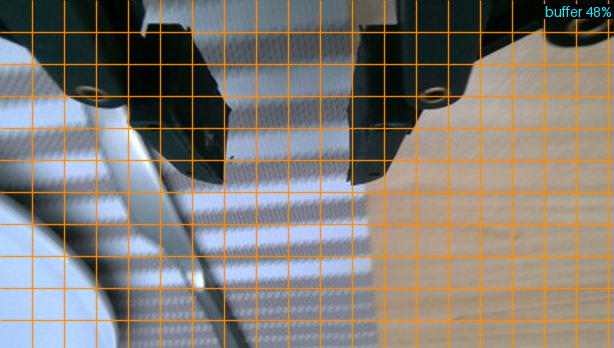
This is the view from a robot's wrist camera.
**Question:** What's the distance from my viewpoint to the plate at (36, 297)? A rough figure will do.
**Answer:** Around 0.19 m

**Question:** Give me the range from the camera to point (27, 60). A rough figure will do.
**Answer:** Around 0.12 m

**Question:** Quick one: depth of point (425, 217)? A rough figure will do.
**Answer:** Around 0.15 m

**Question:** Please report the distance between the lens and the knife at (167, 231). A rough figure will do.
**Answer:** Around 0.16 m

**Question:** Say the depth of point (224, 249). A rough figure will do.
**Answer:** Around 0.17 m

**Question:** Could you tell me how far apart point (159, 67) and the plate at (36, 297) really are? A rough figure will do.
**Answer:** Around 0.18 m

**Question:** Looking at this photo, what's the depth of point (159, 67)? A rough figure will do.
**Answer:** Around 0.07 m

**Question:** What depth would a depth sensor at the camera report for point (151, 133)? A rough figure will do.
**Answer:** Around 0.08 m

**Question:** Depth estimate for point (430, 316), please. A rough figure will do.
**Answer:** Around 0.19 m

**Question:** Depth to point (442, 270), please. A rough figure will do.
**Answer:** Around 0.17 m

